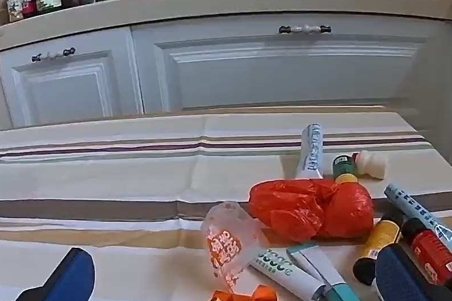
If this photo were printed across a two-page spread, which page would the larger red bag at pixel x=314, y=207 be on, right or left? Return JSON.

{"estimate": "right"}

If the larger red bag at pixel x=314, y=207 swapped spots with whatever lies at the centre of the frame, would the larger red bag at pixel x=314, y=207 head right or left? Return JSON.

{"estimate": "left"}

